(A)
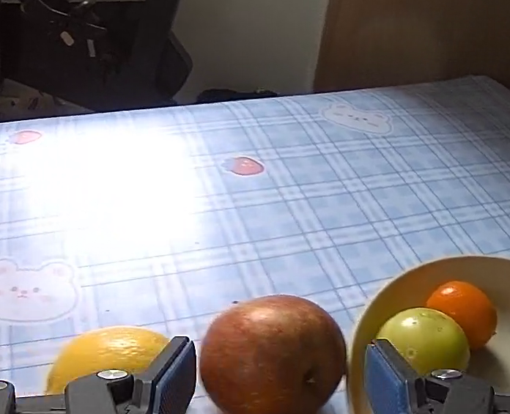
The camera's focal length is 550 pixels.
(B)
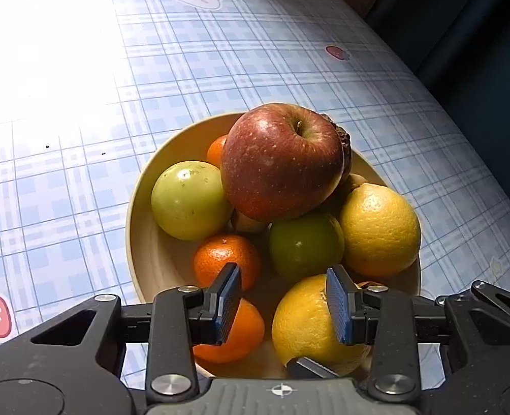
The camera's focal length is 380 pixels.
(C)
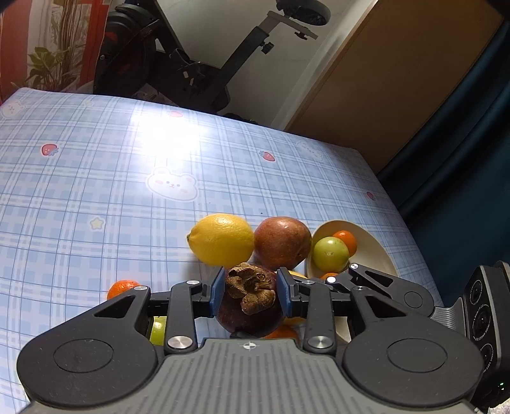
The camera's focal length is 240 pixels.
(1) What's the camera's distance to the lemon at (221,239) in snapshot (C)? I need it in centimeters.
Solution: 21.4cm
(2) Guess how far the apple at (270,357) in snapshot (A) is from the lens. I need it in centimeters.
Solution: 21.8cm
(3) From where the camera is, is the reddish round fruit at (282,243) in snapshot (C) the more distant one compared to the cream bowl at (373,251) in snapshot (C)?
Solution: No
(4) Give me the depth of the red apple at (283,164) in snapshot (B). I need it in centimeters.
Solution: 18.0cm
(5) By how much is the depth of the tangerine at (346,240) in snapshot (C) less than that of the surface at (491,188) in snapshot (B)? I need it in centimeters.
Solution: 8.7cm
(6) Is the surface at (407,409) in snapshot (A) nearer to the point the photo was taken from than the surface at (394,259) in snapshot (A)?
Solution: Yes
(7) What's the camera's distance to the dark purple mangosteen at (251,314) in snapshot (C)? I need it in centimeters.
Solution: 13.2cm
